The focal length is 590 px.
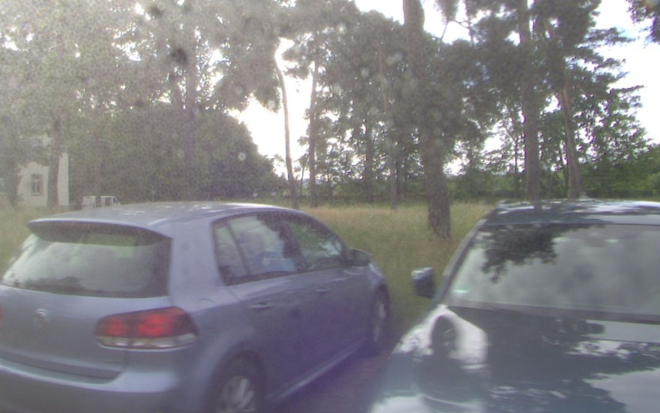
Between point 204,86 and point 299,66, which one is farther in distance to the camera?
point 204,86

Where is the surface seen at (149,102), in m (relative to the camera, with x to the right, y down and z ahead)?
(-7.59, -4.22, 24.01)

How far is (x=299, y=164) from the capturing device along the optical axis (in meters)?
54.5

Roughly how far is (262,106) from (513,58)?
53.1ft

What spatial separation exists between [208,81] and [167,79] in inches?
111

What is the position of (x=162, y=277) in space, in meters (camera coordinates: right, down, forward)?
(-0.87, 0.36, 2.99)

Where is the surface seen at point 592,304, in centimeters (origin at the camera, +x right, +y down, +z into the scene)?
(191, 69, 468)

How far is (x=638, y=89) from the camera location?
157ft

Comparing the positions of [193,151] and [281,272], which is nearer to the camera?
[281,272]

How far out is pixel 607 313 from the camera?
4603mm

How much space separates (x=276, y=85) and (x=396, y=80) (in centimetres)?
3129

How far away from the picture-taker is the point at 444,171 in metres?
13.1

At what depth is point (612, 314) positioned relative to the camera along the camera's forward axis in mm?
4589

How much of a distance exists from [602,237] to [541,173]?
19879 millimetres

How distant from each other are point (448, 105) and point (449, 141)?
61cm

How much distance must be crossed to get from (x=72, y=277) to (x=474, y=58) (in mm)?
6289

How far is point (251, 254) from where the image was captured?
3.96 metres

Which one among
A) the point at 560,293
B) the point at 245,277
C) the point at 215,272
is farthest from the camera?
the point at 560,293

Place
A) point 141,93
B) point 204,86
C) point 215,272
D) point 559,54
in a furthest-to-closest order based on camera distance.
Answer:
point 204,86
point 141,93
point 559,54
point 215,272

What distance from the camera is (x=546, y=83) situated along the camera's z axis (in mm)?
11129

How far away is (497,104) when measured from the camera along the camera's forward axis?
8.43m

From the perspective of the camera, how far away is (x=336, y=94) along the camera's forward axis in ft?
179

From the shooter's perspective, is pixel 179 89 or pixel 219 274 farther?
pixel 179 89
